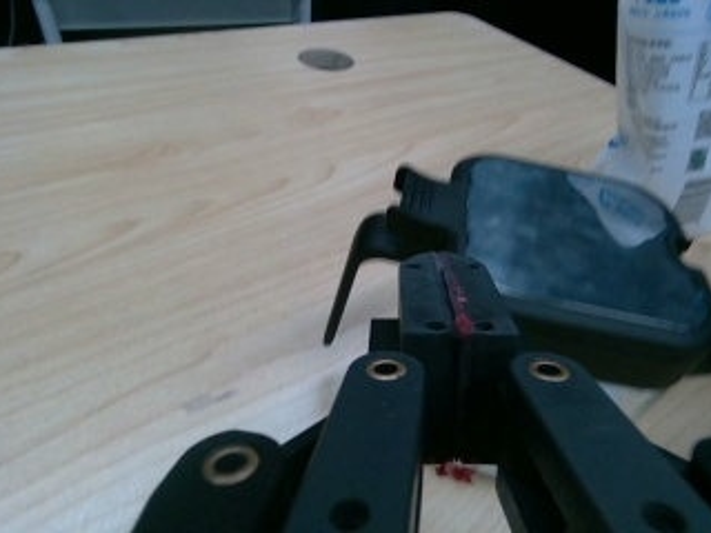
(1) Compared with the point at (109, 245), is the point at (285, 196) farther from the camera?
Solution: Yep
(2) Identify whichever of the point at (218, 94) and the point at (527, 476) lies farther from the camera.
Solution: point at (218, 94)
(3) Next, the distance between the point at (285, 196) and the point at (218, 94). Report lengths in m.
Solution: 0.132
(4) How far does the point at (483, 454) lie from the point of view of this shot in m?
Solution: 0.080
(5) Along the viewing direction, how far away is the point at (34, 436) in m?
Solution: 0.168
